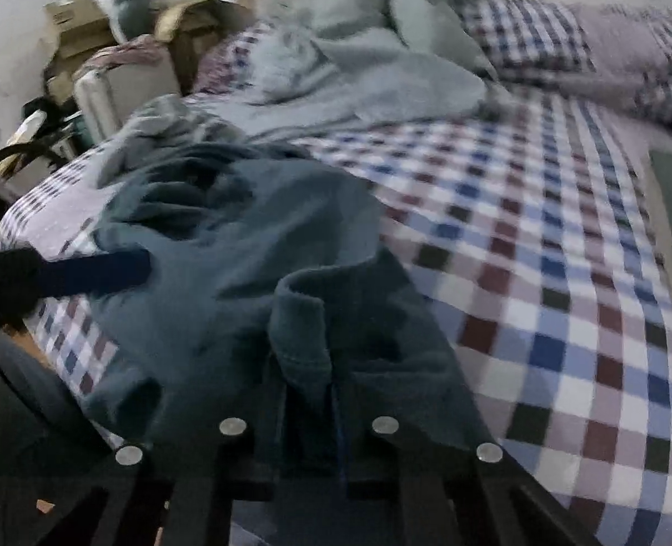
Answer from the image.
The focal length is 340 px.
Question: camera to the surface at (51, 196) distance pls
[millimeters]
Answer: The depth is 513 mm.

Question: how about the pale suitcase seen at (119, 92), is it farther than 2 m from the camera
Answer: no

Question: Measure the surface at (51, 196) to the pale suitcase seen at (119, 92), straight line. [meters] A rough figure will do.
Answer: Around 0.86 m.

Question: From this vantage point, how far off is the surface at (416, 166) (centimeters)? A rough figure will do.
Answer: It's roughly 38 cm from the lens.

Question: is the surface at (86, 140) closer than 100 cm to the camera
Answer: no

